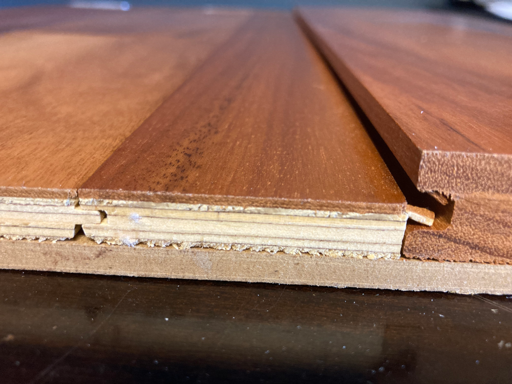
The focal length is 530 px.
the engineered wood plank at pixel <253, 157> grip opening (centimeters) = 6
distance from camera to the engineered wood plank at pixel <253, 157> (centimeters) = 11
